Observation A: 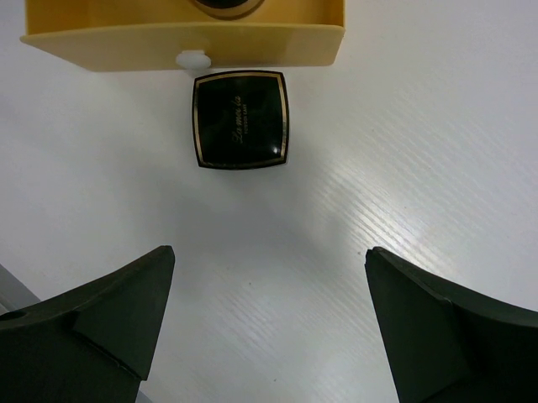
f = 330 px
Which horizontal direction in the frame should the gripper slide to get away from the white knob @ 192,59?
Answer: right
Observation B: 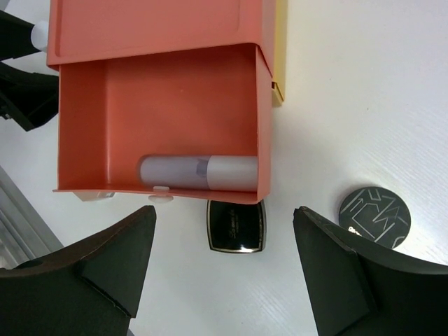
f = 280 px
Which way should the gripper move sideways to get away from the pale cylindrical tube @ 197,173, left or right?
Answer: right
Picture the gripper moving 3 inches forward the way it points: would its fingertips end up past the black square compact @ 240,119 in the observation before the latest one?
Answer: no
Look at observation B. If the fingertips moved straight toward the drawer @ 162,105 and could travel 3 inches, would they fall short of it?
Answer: yes
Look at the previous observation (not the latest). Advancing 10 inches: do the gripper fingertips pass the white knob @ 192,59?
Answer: yes
